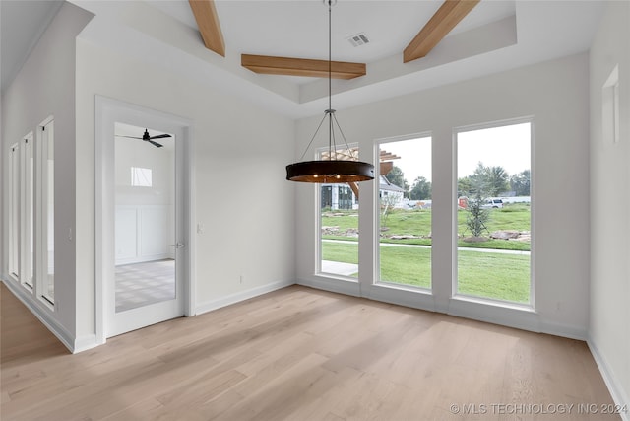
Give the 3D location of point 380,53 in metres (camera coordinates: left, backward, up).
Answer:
(-0.83, -3.83, 1.98)

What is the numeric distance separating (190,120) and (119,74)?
89cm

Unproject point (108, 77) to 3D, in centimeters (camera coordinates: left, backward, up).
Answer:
(216, -318, 139)

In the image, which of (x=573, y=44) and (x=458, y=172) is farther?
(x=458, y=172)

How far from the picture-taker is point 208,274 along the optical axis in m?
4.16

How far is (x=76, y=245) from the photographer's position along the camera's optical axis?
298cm

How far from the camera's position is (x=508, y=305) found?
3707 millimetres

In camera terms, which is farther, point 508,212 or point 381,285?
point 381,285

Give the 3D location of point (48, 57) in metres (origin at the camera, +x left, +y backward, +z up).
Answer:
(3.14, -3.58, 1.80)

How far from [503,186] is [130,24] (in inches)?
174

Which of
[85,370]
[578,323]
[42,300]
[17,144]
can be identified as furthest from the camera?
[17,144]

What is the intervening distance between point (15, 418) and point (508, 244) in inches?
191

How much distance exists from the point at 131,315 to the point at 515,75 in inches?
206

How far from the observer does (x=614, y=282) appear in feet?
7.75

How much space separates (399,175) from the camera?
4.65m

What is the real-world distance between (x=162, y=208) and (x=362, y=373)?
9.91 feet

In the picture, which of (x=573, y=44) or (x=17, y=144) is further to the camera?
(x=17, y=144)

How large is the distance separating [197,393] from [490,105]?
4.32 meters

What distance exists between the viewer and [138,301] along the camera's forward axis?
3.54 metres

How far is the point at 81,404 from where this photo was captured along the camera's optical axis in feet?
7.14

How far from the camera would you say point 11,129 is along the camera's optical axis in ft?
17.1

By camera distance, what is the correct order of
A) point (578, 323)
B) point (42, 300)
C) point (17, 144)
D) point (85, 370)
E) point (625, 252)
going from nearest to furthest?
1. point (625, 252)
2. point (85, 370)
3. point (578, 323)
4. point (42, 300)
5. point (17, 144)

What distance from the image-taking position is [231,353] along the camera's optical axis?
2953 mm
